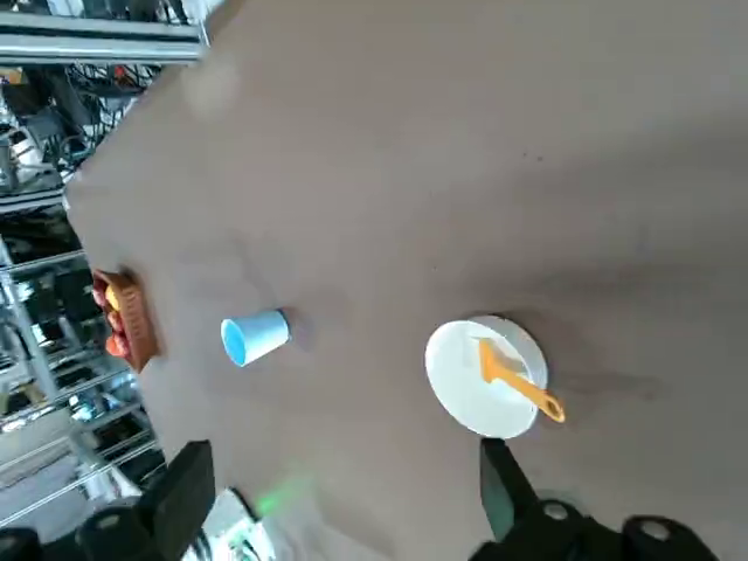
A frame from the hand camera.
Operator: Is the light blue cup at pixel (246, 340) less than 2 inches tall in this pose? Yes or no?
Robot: no
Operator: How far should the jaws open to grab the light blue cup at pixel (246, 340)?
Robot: 2.5 inches
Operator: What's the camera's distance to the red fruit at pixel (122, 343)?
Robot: 49.3 inches
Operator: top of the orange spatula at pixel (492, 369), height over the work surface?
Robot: 2.3 inches
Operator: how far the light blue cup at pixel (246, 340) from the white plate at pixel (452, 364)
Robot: 12.9 inches
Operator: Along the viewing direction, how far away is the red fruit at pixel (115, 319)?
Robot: 48.6 inches
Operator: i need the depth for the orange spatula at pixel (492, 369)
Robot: 17.3 inches
